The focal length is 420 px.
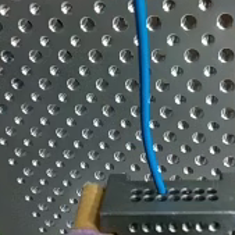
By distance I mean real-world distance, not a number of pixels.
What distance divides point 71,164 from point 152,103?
92 mm

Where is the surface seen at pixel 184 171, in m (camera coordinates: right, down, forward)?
(0.048, 0.039, 0.298)

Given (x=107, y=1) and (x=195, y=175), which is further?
(x=195, y=175)

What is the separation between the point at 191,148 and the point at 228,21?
0.093 meters

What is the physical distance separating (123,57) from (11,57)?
0.077 metres

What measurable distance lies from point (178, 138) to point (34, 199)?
0.490 ft

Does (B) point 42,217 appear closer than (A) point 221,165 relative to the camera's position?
No

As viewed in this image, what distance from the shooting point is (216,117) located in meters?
0.262

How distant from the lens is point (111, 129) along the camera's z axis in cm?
29.5

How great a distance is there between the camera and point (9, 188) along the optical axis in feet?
1.199

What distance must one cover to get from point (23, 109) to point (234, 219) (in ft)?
0.738

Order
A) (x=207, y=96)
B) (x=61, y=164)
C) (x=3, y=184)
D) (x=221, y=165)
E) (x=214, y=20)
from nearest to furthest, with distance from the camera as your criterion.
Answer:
(x=214, y=20)
(x=207, y=96)
(x=221, y=165)
(x=61, y=164)
(x=3, y=184)

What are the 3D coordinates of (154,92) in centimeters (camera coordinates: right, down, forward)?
(2.4, -1.6, 26.5)

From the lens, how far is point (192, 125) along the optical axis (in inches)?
10.70

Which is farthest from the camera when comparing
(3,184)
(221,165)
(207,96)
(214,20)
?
(3,184)

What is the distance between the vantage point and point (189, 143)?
28.1 centimetres

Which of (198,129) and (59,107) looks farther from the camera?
(59,107)

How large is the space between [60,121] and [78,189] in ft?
0.222

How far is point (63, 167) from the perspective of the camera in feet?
1.087

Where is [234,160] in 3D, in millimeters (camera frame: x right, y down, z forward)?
(80, 30, 281)

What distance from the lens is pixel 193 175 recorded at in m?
0.297

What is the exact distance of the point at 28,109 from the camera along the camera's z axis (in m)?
0.310

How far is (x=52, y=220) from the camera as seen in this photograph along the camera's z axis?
375mm
